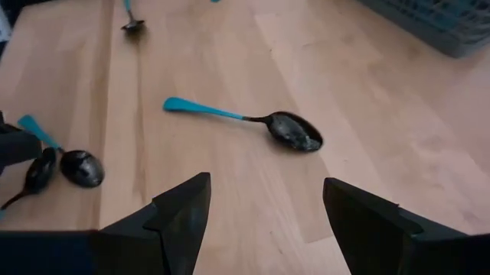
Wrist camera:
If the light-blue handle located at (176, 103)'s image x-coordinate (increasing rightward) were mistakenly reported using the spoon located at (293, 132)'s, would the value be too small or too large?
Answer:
too large
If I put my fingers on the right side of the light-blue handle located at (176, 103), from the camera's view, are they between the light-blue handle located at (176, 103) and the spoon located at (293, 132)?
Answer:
yes
